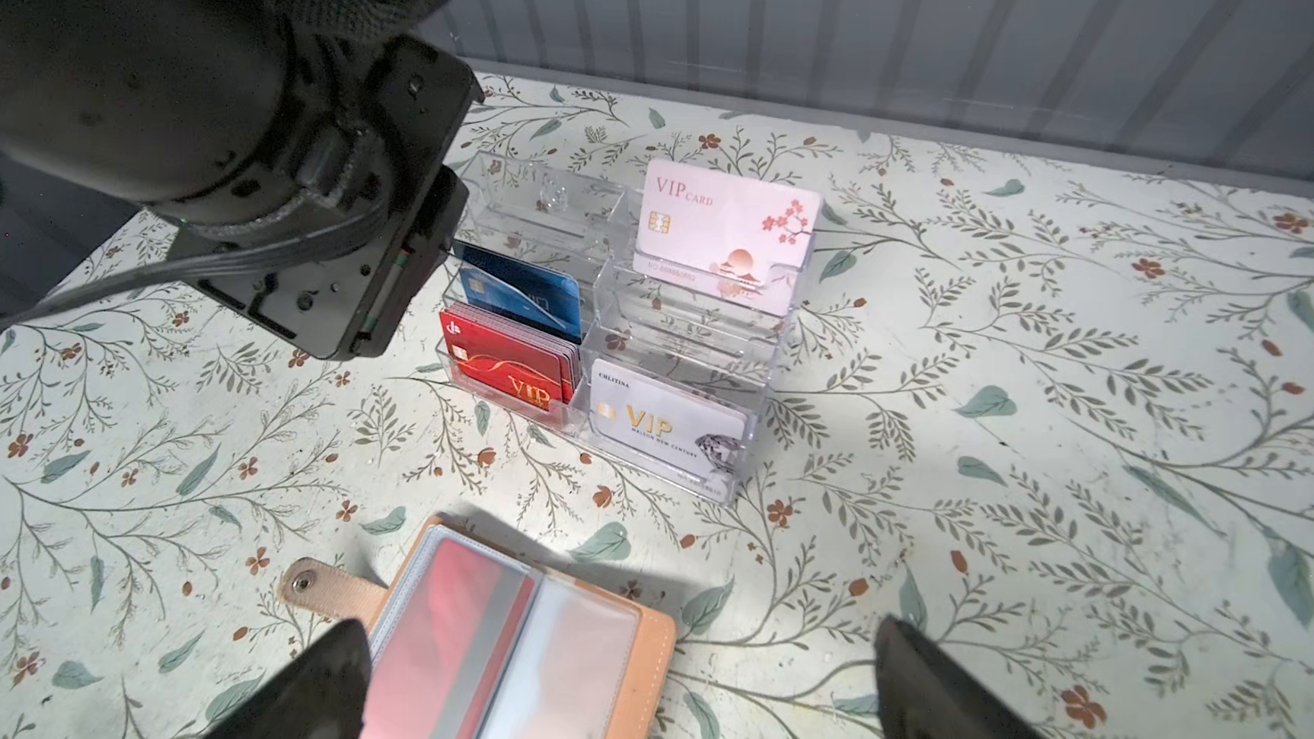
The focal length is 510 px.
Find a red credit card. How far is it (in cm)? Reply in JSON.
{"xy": [495, 354], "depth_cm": 30.5}
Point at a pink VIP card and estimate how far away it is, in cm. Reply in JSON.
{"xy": [724, 224], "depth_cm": 25.7}
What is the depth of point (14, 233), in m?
0.46
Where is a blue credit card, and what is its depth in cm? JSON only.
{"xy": [521, 290], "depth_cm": 30.0}
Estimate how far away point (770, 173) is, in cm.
40.2
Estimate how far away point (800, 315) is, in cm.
33.3
